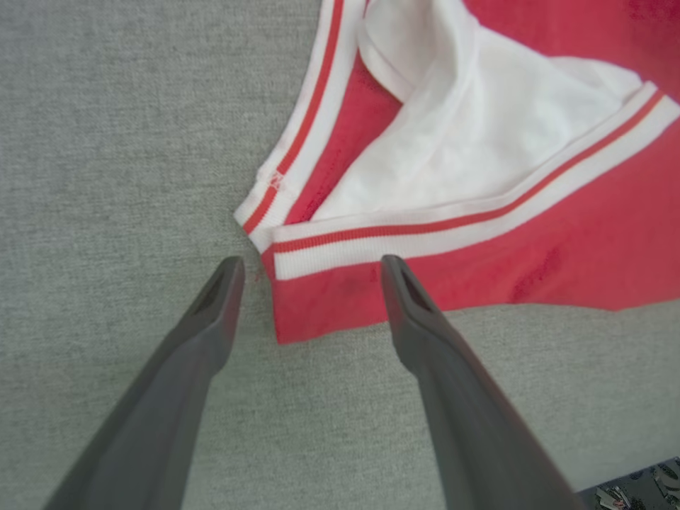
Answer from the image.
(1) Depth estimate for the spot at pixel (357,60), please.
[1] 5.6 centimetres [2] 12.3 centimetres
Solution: 2
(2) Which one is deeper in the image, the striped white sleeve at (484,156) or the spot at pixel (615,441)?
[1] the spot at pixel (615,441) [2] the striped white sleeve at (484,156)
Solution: 1
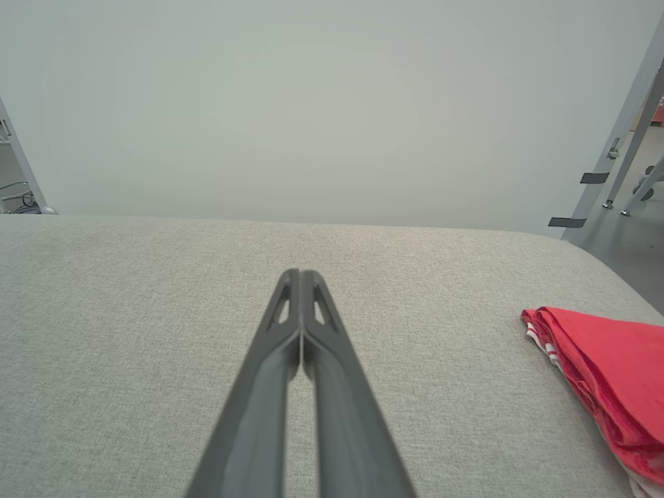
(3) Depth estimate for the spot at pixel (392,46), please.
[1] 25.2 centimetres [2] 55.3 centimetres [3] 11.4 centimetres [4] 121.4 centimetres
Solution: 2
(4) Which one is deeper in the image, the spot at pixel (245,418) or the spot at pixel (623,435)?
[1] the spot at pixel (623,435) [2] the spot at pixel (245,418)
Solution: 1
